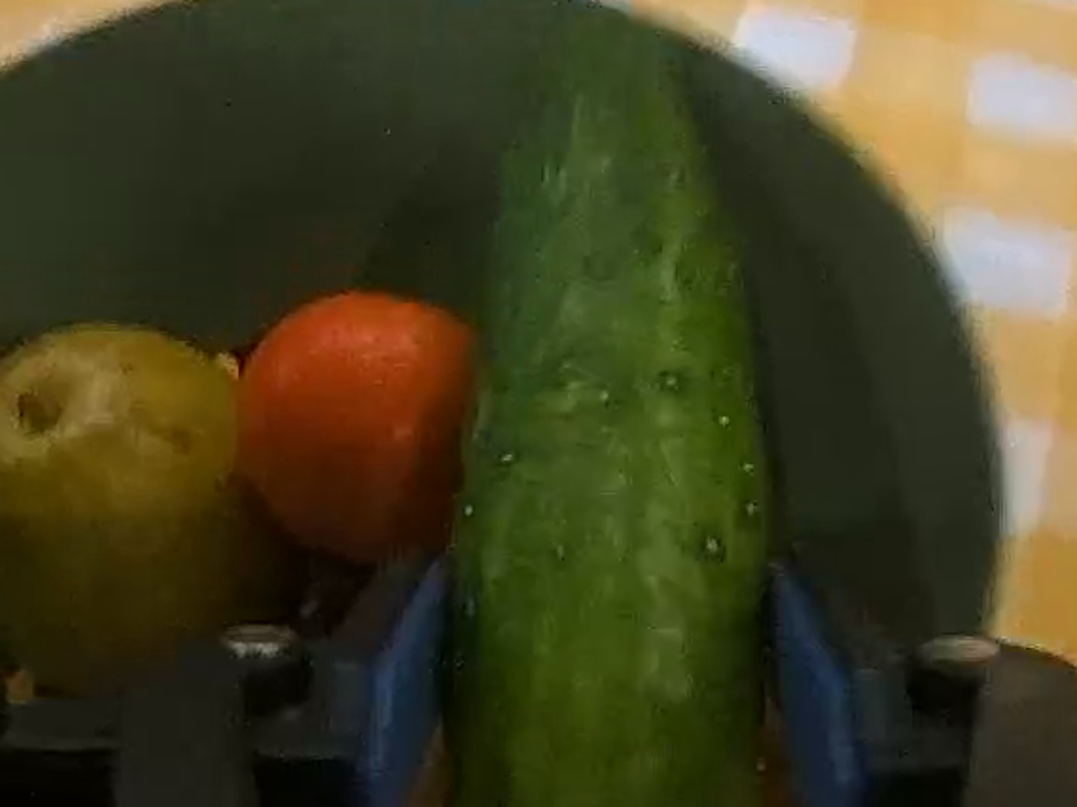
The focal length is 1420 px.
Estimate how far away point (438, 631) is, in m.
0.134
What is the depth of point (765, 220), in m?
0.240
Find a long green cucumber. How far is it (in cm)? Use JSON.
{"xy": [616, 487], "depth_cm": 13.9}
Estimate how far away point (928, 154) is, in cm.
33.7
